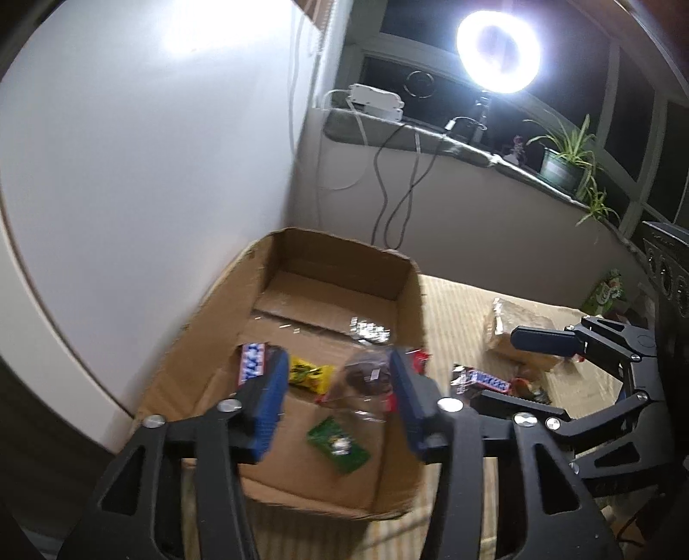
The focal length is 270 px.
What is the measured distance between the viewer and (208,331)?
0.194 meters

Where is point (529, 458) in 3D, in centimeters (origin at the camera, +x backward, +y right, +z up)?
(-4.6, 5.1, -4.6)

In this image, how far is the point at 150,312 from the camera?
0.191 meters

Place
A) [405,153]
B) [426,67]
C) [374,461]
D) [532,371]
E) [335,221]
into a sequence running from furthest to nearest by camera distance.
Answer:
[426,67]
[335,221]
[405,153]
[532,371]
[374,461]

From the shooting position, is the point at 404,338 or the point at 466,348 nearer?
the point at 404,338

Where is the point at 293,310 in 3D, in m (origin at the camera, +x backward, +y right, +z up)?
(-0.282, -0.050, -0.026)

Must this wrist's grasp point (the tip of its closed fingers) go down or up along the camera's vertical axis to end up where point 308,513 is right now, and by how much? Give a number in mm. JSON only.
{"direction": "down", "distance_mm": 78}

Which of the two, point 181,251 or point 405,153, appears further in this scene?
point 405,153

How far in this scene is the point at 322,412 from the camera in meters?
0.200

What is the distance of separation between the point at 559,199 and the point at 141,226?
91.8 cm

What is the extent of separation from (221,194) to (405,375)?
290 millimetres

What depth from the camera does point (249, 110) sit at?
0.275 metres

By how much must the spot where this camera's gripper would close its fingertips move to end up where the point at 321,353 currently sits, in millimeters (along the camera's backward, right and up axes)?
(-117, -17, -29)

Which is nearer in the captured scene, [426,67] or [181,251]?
[181,251]

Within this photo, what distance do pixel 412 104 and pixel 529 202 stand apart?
146.6 centimetres

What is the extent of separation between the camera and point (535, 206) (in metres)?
0.581

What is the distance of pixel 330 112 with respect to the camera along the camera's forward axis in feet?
1.725

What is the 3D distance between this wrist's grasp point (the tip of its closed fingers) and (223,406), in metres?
0.068

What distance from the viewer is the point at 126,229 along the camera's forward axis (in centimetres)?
14.1

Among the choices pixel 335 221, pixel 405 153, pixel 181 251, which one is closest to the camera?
pixel 181 251

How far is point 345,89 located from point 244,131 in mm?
1070

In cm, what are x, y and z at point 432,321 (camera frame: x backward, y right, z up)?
(-31.6, 11.7, -4.3)

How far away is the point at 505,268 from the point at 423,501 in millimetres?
755

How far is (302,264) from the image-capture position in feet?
1.077

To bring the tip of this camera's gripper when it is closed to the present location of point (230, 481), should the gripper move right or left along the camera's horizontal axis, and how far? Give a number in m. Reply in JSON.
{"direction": "left", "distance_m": 0.026}

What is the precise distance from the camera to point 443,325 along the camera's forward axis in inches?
12.34

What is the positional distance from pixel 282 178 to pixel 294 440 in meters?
0.491
